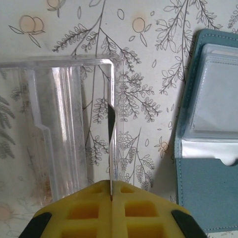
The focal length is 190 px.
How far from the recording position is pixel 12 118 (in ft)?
0.405

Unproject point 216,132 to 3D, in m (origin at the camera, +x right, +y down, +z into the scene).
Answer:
(0.078, 0.011, 0.159)

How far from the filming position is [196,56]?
0.470 feet

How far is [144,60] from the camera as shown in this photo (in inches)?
5.39

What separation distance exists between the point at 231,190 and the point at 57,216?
157 millimetres

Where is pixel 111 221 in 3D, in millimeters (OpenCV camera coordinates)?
(-2, 31, 58)

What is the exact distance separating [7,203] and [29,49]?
11.3 cm

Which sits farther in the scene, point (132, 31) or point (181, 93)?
point (181, 93)

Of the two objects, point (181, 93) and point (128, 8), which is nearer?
point (128, 8)

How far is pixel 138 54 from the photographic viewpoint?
134 mm

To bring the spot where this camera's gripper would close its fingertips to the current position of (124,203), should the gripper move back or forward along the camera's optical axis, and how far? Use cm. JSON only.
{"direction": "back", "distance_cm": 2.5}

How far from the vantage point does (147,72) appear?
0.140 meters

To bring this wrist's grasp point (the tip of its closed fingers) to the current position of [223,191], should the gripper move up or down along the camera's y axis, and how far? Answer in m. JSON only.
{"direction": "down", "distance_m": 0.025}

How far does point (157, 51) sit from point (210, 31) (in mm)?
41

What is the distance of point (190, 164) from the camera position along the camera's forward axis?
159mm

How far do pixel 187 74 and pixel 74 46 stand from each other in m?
0.086

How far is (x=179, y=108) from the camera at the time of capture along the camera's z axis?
0.514 ft

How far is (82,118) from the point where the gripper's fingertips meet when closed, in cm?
6.0

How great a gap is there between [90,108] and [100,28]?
53 millimetres

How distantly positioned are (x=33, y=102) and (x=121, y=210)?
0.093m

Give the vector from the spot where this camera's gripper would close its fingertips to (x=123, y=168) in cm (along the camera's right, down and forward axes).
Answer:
(0.7, 0.6, 6.6)

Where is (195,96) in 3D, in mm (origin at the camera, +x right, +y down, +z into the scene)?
(56, -17, 146)

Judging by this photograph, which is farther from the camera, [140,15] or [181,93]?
[181,93]

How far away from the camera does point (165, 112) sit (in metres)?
0.154

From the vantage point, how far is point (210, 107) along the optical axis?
0.151 m
